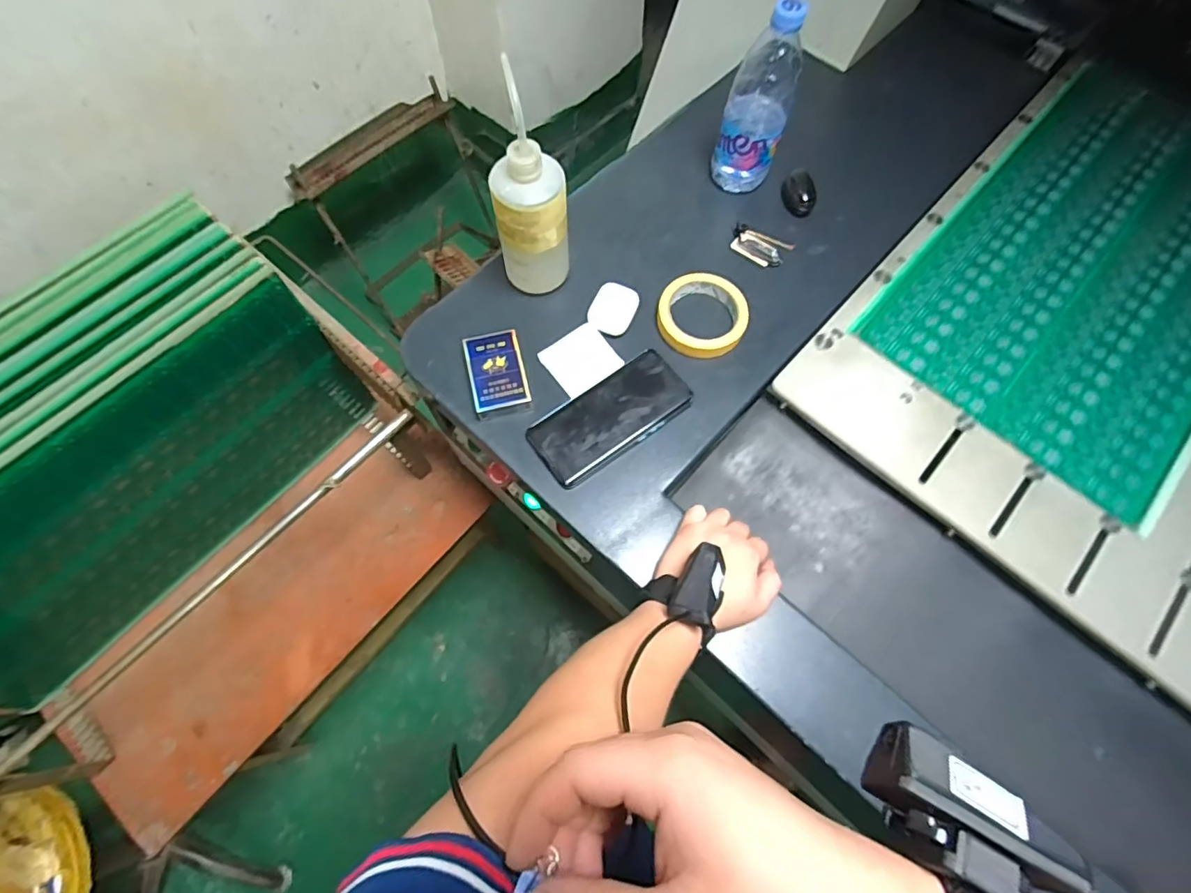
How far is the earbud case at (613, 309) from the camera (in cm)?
62.0
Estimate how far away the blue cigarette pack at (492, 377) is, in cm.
58.3
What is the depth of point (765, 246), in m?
0.664
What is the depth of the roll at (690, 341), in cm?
61.5
